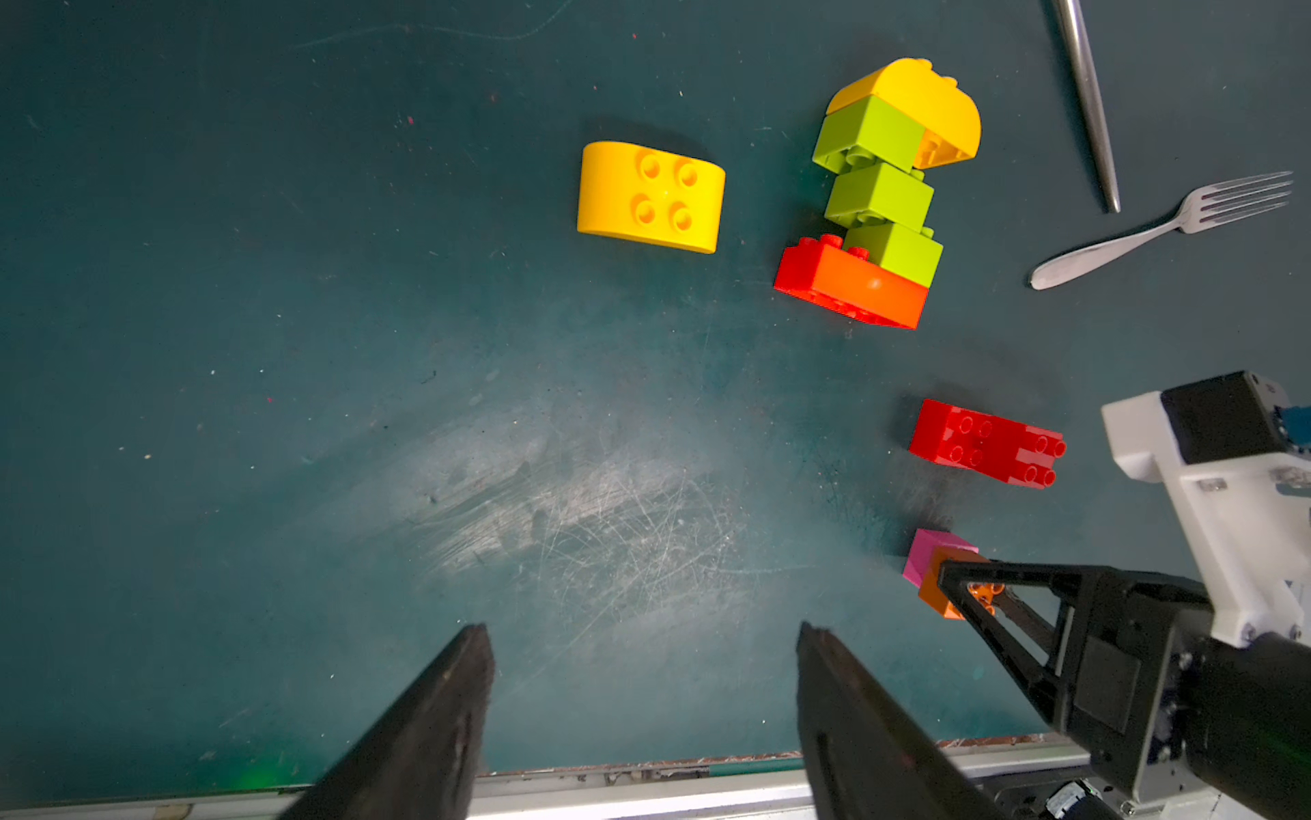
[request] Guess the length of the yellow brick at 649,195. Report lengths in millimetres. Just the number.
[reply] 59
